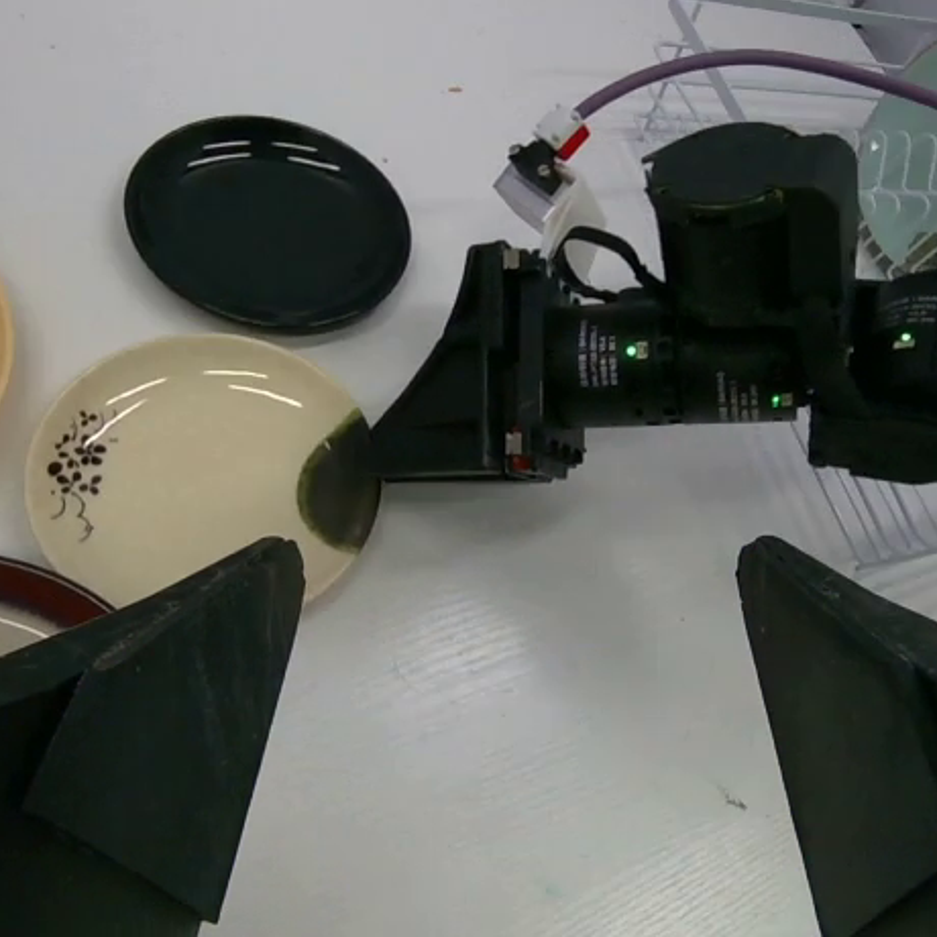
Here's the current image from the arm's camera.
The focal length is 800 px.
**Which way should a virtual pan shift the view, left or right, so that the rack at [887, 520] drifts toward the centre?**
Right

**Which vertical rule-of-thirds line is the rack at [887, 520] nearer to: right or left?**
Right

